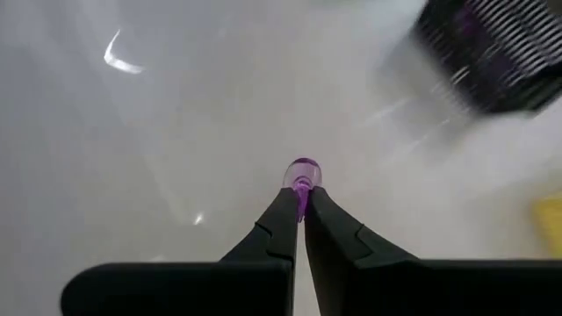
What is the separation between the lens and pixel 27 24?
0.26 metres

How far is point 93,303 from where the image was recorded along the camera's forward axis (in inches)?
1.35

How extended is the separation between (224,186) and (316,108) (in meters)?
0.12

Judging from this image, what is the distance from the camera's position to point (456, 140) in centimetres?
29.9

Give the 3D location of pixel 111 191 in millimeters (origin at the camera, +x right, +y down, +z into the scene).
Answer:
(-141, 31, 238)

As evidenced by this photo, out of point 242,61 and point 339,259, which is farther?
point 242,61

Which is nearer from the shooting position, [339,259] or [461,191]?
[339,259]

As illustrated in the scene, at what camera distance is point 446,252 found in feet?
0.89

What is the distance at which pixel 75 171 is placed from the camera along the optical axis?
23.7 centimetres

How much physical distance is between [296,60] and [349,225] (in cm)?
24.3

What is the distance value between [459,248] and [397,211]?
0.07 metres

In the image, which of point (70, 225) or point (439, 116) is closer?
point (70, 225)

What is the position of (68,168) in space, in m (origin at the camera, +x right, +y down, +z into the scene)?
(-0.177, 0.011, 0.237)

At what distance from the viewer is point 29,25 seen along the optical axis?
257 millimetres

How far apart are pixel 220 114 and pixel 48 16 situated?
0.600 ft

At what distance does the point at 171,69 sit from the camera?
268 millimetres

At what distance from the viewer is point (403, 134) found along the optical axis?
0.954 ft
